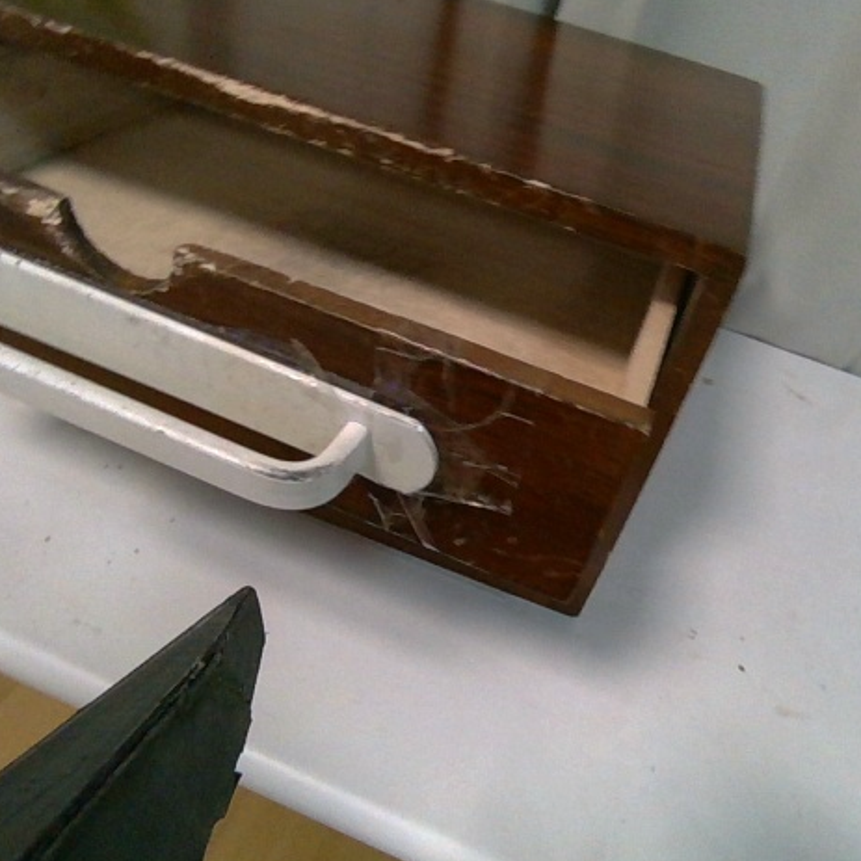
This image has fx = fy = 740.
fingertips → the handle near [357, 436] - 12 centimeters
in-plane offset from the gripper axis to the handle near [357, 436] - 5 centimeters left; 3 centimeters down
